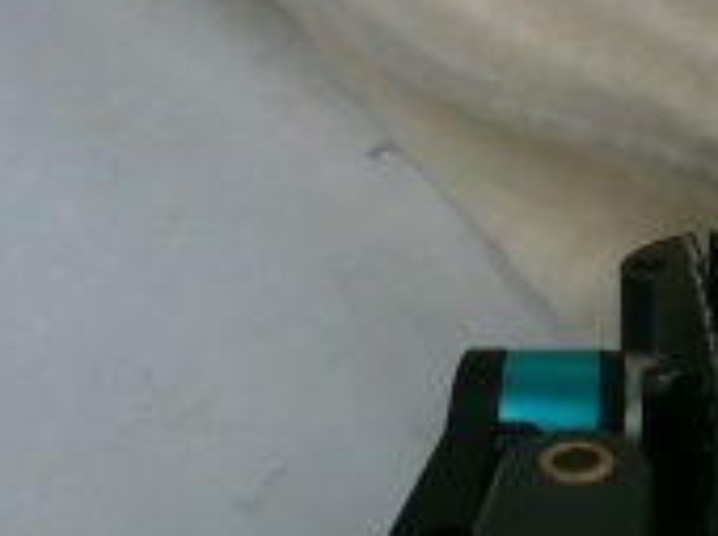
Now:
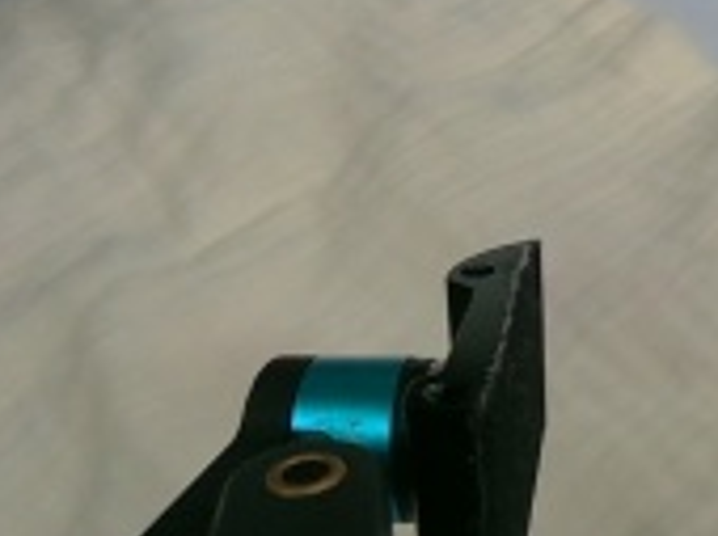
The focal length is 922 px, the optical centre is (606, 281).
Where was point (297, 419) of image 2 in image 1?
on the gripper
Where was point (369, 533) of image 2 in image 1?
on the gripper
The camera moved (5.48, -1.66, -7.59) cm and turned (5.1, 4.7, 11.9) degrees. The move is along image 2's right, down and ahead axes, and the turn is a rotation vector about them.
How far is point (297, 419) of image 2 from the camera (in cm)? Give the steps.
In image 1: it moves with the camera, so can't triangulate
Estimated depth: about 7.7 cm
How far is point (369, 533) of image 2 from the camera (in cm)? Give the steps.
In image 1: it moves with the camera, so can't triangulate
Estimated depth: about 6.2 cm
